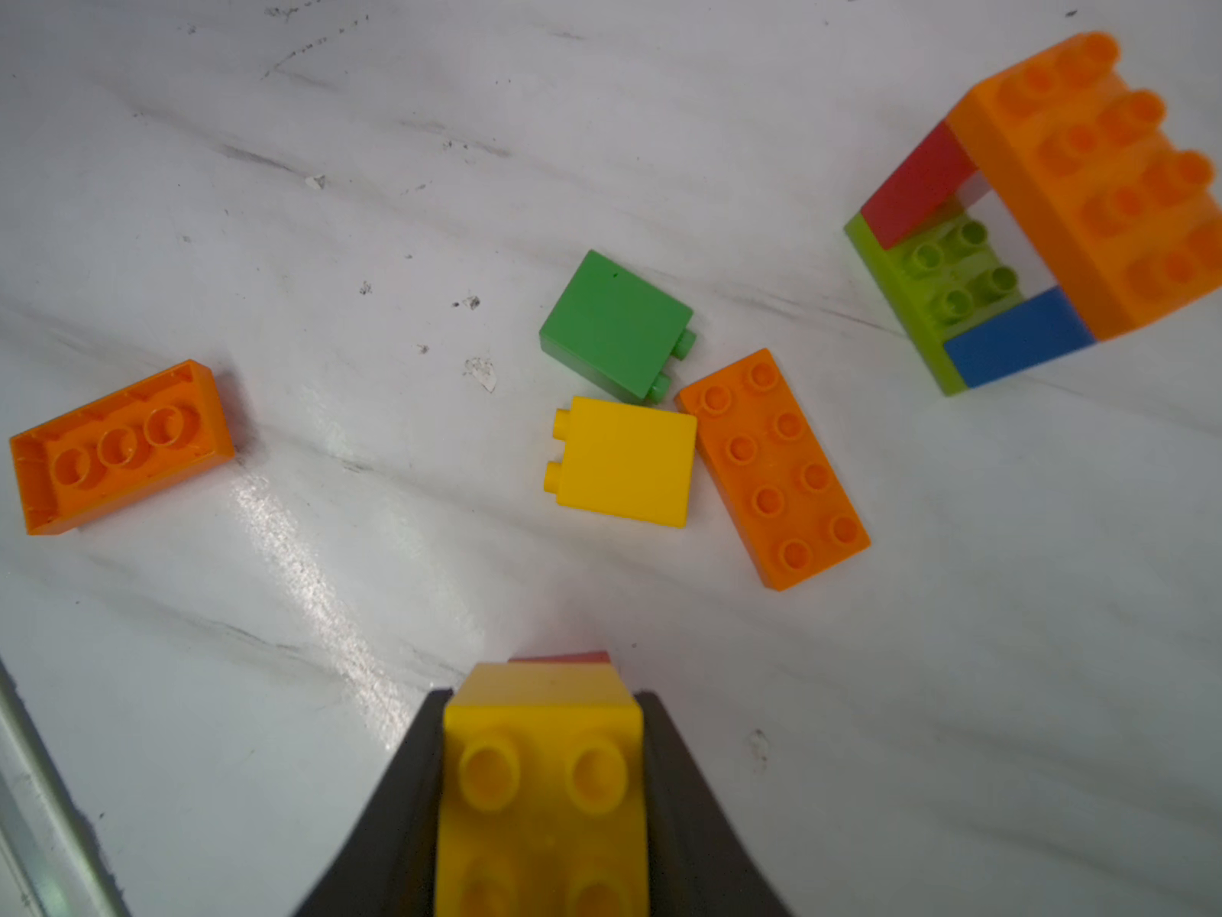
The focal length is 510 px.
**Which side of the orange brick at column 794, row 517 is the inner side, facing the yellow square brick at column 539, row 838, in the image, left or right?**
left

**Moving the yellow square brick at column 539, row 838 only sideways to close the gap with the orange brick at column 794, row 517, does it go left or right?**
right

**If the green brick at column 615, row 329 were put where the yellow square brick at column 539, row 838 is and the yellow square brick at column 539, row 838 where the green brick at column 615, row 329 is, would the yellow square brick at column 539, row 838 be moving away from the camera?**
yes

